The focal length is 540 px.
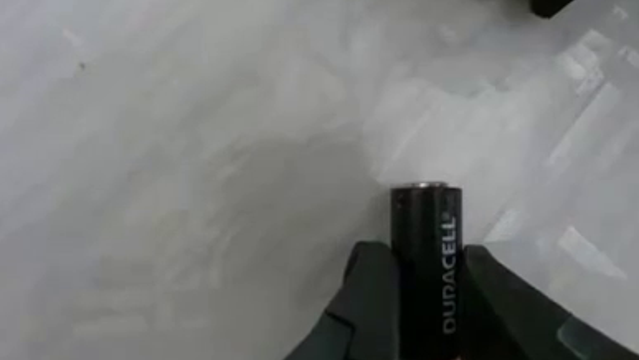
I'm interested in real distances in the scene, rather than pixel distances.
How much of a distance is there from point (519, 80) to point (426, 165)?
0.03m

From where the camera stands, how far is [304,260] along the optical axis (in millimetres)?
104

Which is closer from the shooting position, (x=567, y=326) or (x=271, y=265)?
(x=567, y=326)

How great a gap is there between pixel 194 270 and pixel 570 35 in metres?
0.09

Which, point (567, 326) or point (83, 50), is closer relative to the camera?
point (567, 326)

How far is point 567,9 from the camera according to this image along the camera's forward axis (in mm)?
108

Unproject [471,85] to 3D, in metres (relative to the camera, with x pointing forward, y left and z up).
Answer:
(0.107, -0.031, 0.019)

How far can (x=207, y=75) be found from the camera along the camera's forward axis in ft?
0.34

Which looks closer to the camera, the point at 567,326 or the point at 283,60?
the point at 567,326

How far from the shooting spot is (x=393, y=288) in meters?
0.08

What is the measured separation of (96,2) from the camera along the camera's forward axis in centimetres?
10.4

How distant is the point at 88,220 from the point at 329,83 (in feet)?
0.17

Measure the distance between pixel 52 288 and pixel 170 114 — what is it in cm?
3.7

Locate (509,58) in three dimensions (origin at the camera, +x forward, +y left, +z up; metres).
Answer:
(0.107, -0.039, 0.025)

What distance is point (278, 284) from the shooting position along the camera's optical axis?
104 millimetres

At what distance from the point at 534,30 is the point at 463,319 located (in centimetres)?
6.1

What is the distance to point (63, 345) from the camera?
4.01 inches

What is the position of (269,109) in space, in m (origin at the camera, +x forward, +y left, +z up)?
(0.105, 0.009, 0.013)

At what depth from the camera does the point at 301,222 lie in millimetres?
104

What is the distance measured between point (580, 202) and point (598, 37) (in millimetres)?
36

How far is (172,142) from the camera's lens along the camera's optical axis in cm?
10.4
